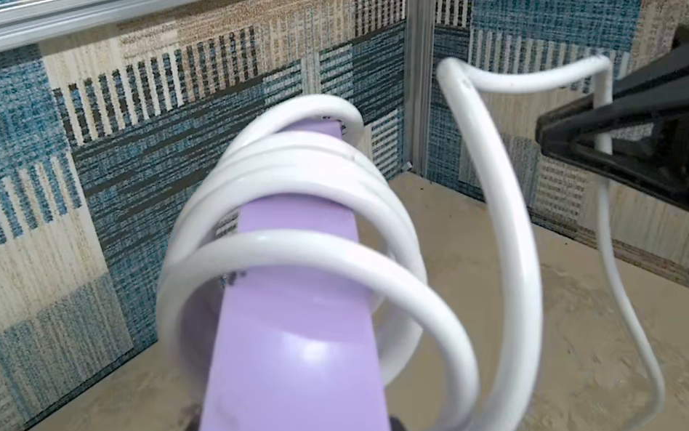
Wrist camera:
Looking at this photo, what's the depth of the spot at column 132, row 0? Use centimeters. I'd estimate 41.1 cm.
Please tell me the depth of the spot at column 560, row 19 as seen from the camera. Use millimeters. That's 654 mm.
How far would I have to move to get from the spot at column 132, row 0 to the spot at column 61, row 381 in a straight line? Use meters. Around 0.384 m.
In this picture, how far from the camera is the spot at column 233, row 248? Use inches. About 4.2 in.
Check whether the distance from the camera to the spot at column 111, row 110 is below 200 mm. no
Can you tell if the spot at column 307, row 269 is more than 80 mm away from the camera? yes
